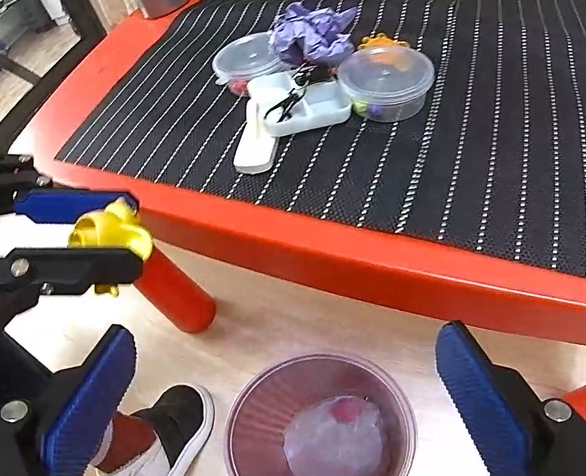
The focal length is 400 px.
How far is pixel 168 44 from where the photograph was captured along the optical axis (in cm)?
36.9

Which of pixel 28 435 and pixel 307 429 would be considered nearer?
pixel 28 435

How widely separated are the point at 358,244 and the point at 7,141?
157.0 cm

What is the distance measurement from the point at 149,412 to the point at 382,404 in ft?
1.136

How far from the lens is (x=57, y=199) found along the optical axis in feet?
0.526

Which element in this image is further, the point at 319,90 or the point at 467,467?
the point at 467,467

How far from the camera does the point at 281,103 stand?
0.240m

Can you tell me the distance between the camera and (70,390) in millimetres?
77

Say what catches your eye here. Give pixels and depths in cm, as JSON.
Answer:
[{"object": "bag", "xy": [336, 447], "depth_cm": 53.2}, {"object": "white tray", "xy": [316, 111], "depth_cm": 23.4}, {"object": "white remote", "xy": [254, 147], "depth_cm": 23.9}, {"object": "duck", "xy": [107, 232], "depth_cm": 14.8}]

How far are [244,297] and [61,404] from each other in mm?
673

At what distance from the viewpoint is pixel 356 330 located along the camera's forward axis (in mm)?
658

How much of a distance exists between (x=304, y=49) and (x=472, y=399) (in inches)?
8.44

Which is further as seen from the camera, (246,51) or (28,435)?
(246,51)

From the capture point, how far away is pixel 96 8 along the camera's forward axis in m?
1.320

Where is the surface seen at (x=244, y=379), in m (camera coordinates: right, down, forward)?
(-0.081, 0.243, 0.655)

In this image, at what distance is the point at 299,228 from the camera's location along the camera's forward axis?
21.1 cm

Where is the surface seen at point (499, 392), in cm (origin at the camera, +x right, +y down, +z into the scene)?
(4.7, 3.6, 7.8)

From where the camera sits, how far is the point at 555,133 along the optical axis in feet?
0.665
